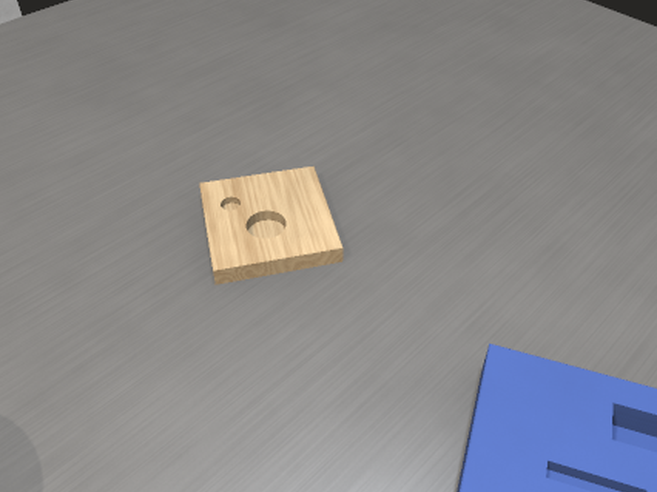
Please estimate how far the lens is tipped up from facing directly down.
About 44°
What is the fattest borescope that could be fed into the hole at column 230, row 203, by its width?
About 1cm
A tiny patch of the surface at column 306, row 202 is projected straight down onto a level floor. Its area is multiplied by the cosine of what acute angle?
About 0°
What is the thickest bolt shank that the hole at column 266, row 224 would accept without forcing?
About 2cm
